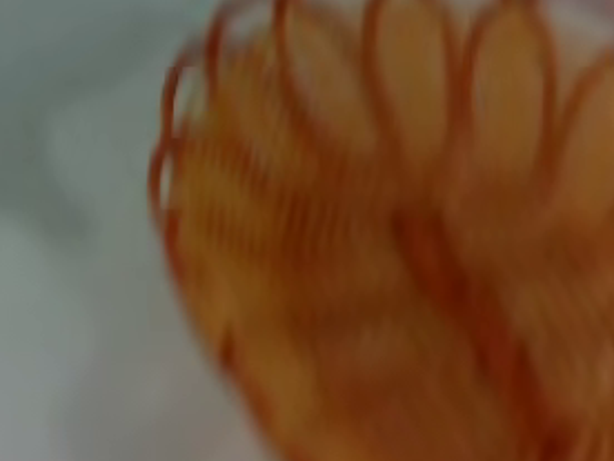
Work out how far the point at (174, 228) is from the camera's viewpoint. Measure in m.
0.295 m.
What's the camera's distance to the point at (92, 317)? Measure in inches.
14.2 in.
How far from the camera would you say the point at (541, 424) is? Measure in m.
0.303 m.
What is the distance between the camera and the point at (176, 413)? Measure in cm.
34.1 cm.
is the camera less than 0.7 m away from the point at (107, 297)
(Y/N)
Y.
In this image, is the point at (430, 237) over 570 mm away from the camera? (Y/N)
N.
